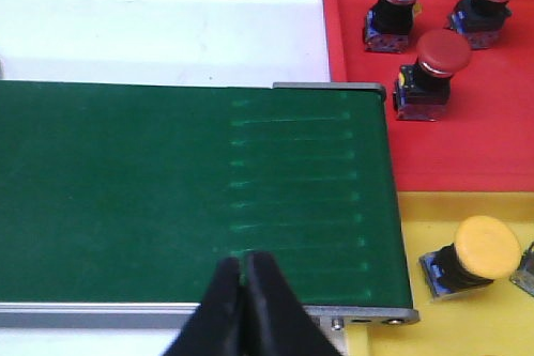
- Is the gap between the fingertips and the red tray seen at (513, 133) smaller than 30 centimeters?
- No.
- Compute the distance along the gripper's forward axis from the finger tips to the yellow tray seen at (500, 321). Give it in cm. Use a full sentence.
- For the fingertips to be even with the yellow tray seen at (500, 321), the arm must advance 20.1 centimeters.
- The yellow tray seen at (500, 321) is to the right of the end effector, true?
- Yes.
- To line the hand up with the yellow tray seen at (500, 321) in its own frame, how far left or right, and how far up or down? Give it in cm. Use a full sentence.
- The in-plane displacement from the gripper axis to the yellow tray seen at (500, 321) amounts to 17.1 centimeters to the right and 16.2 centimeters down.
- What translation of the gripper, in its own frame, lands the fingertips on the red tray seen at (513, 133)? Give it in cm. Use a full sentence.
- The fingertips will meet the red tray seen at (513, 133) after a gripper-frame move of 21.5 centimeters to the right, 6.5 centimeters down and 31.3 centimeters forward.
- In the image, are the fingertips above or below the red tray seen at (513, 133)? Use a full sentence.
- The fingertips appear below the red tray seen at (513, 133) in the image.
